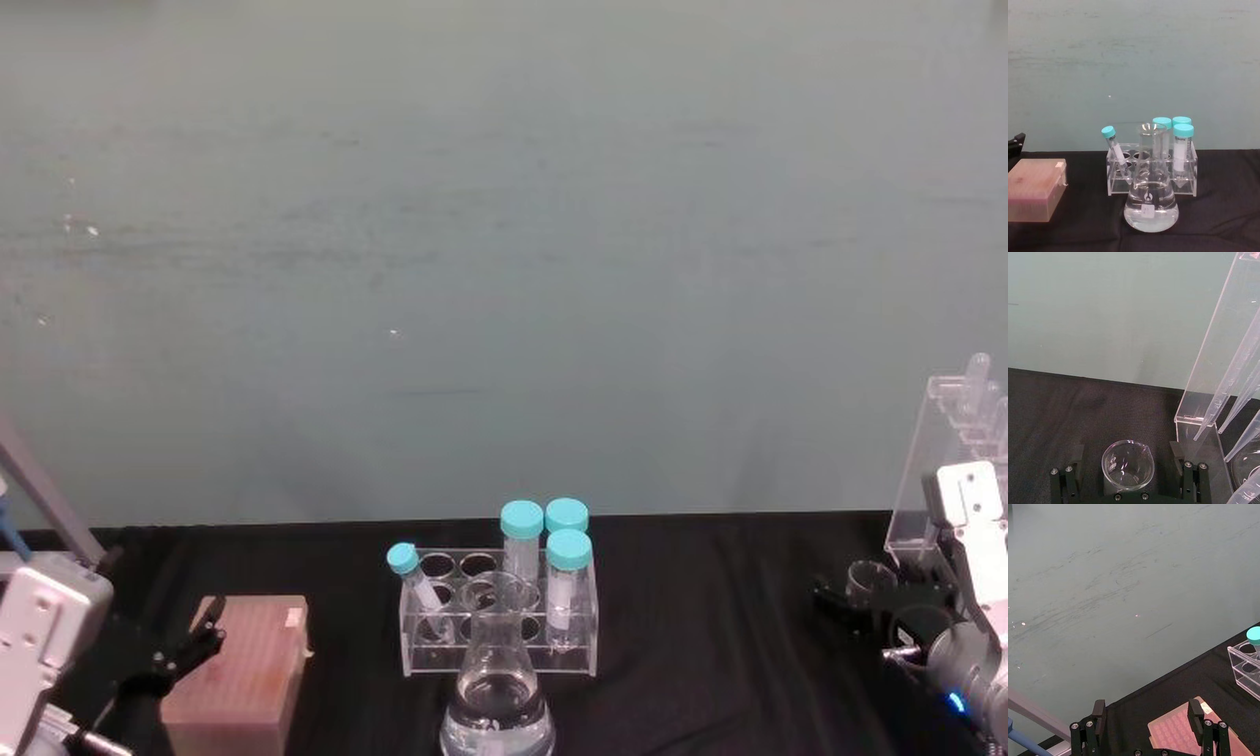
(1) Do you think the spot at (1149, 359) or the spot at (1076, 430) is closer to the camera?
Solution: The spot at (1076, 430)
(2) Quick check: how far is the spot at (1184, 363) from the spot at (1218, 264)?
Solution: ~10.2 inches
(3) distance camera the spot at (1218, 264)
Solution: ~16.7 inches
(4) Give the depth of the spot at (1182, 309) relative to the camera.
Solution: ~19.3 inches
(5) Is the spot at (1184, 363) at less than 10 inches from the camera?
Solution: No
